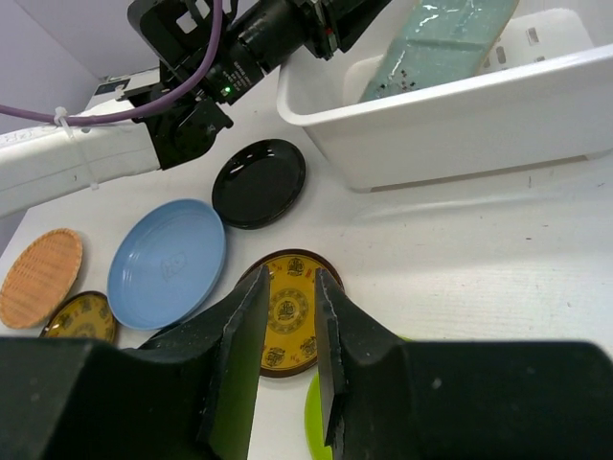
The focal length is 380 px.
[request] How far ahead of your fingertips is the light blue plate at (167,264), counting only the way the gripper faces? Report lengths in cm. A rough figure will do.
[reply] 23cm
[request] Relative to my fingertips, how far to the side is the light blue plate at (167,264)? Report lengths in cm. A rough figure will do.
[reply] Left by 20cm
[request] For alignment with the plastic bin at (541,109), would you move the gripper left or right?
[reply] Right
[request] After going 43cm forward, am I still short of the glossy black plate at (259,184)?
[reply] No
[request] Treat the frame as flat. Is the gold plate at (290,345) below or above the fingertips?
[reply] Below
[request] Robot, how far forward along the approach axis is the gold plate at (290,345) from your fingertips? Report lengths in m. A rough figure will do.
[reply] 0.09m
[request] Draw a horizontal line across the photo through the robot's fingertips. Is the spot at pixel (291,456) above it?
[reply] No
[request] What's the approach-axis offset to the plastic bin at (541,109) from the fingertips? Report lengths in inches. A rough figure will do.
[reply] 8in
